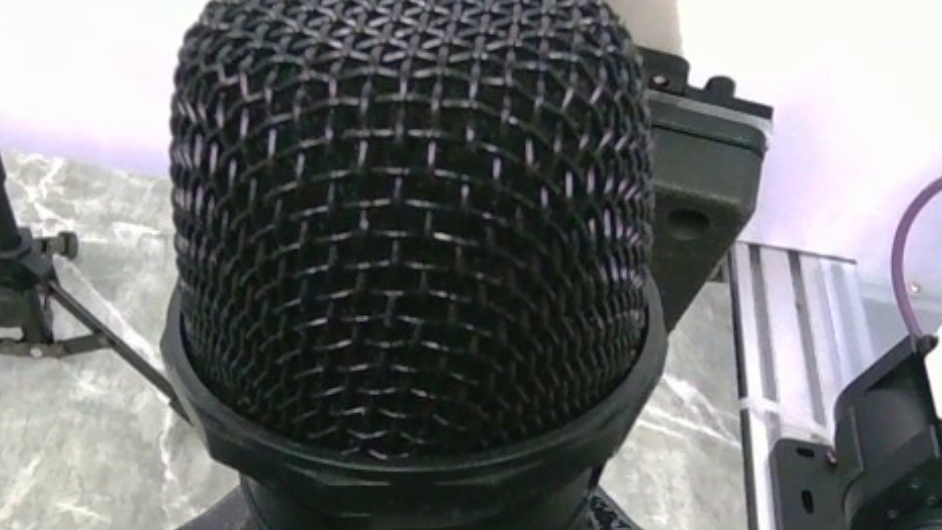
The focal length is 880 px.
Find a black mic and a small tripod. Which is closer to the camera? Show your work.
Black mic: at (413, 342), depth: about 7.5 cm
Small tripod: at (13, 286), depth: about 42.7 cm
Depths: 7.5 < 42.7
Closer to the camera: black mic
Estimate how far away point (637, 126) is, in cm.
8.0
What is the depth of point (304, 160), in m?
0.07
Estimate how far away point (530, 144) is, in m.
0.07
